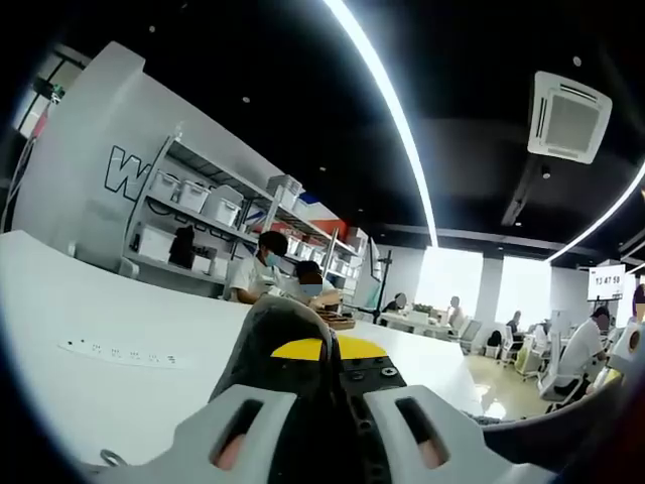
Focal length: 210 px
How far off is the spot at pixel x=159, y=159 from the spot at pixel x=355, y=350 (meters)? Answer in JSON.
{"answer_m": 2.098}
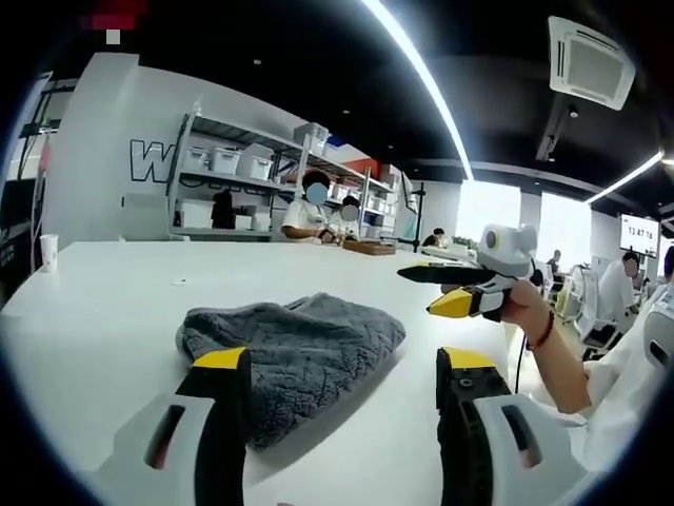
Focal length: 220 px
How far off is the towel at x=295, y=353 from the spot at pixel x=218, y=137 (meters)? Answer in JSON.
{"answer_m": 2.885}
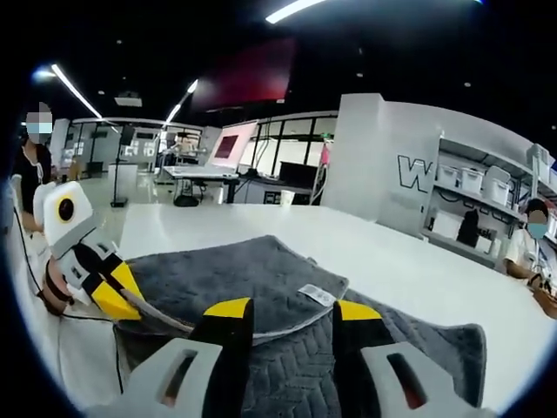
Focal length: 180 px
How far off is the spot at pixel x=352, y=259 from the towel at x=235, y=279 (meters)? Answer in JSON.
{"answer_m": 0.297}
